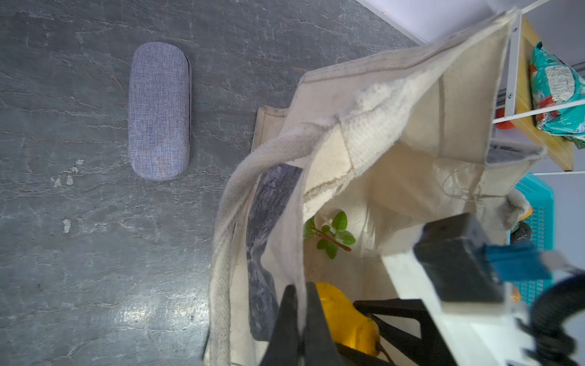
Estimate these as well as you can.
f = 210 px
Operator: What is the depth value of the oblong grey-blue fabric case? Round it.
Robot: 0.25 meters.
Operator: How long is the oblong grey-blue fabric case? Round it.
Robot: 0.16 meters.
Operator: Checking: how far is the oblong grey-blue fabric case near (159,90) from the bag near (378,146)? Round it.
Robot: 0.27 meters.
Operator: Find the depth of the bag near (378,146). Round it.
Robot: 0.09 meters.
